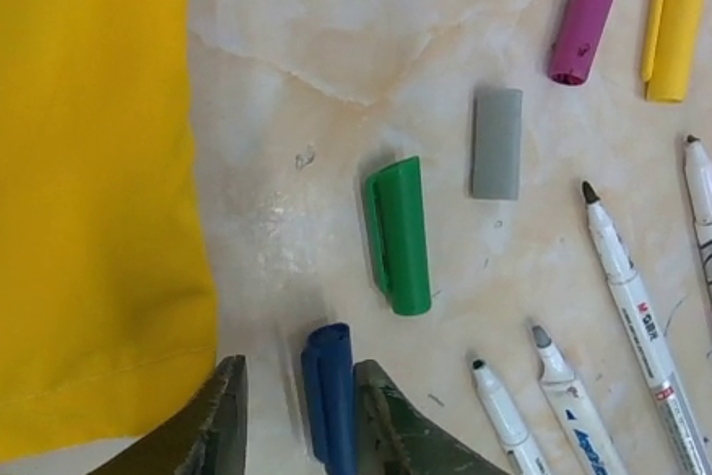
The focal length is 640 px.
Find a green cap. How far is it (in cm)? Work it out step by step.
Pixel: (394, 204)
Opposite edges: (390, 165), (403, 314)
Size in pixels = sqrt((403 - 390)**2 + (314 - 165)**2) = 150 px
Physical size ~ 4.0 cm
Depth = focal length * physical size / size in pixels = 640 * 4.0 / 150 = 17.1 cm
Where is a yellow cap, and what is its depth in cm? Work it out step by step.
Pixel: (675, 8)
Opposite edges: (648, 25), (696, 34)
Size in pixels = sqrt((696 - 648)**2 + (34 - 25)**2) = 49 px
Physical size ~ 1.4 cm
Depth = focal length * physical size / size in pixels = 640 * 1.4 / 49 = 18.3 cm
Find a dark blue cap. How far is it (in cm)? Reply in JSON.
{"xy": [329, 347], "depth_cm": 16.4}
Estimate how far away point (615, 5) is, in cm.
19.4
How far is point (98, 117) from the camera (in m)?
0.12
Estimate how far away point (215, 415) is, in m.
0.11
